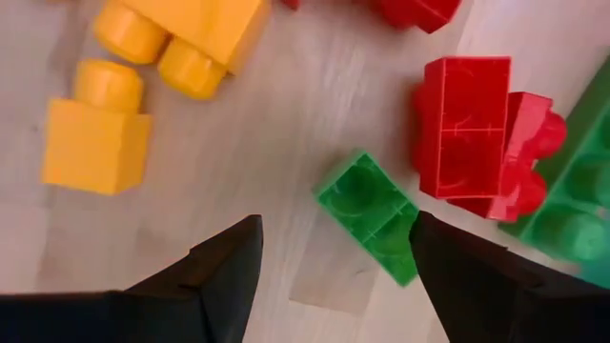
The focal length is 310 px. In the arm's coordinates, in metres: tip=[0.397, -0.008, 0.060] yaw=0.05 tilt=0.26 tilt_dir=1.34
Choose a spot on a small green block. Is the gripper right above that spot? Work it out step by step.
Small green block: pixel (367, 214)
Spot straight below the gripper: (320, 199)
Gap right in the image ≈ 0.022 m
Gap up in the image ≈ -0.006 m
Image right, in the arm's axes = (cos(yaw), sin(yaw)) = (cos(0.05), sin(0.05)) = (0.999, 0.050)
Image up, in the arm's axes = (-sin(yaw), cos(yaw)) = (-0.050, 0.999)
Move = gap right × image right + gap up × image up = 0.022 × (0.999, 0.050) + (-0.006) × (-0.050, 0.999) = (0.022, -0.005) m
Target = tip + move = (0.397, -0.008) + (0.022, -0.005) = (0.419, -0.013) m
Distance to move = √(0.022² + (-0.005)²) = 0.023 m
Lined up (within 0.02 m)? 0.023 ≥ 0.02, so no
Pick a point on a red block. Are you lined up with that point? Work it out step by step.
Red block: pixel (467, 129)
Spot straight below the gripper: (320, 199)
Gap right in the image ≈ 0.069 m
Gap up in the image ≈ 0.035 m
Image right, in the arm's axes = (cos(yaw), sin(yaw)) = (cos(0.05), sin(0.05)) = (0.999, 0.050)
Image up, in the arm's axes = (-sin(yaw), cos(yaw)) = (-0.050, 0.999)
Move = gap right × image right + gap up × image up = 0.069 × (0.999, 0.050) + 0.035 × (-0.050, 0.999) = (0.067, 0.038) m
Target = tip + move = (0.397, -0.008) + (0.067, 0.038) = (0.464, 0.030) m
Distance to move = √(0.067² + 0.038²) = 0.077 m
Lined up (within 0.02 m)? 0.077 ≥ 0.02, so no
